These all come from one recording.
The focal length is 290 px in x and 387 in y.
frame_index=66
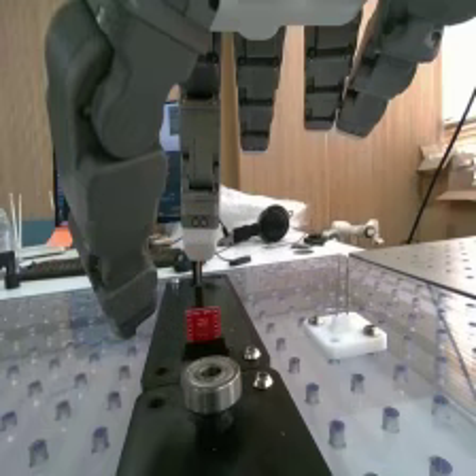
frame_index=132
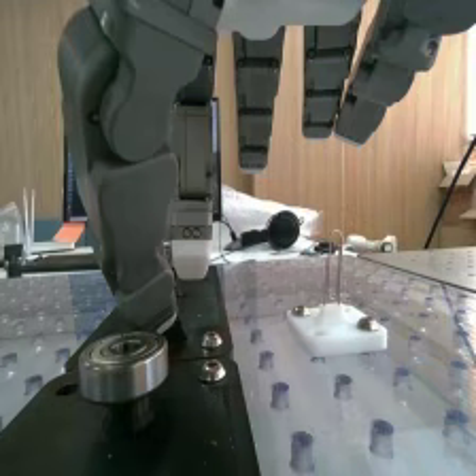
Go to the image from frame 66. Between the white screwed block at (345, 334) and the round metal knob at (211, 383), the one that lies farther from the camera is the white screwed block.
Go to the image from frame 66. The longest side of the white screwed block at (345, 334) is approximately 43 mm.
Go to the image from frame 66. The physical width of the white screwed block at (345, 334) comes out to 26 mm.
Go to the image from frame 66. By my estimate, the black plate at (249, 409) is 121 mm from the camera.
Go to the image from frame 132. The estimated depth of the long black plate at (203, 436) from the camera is 75 mm.
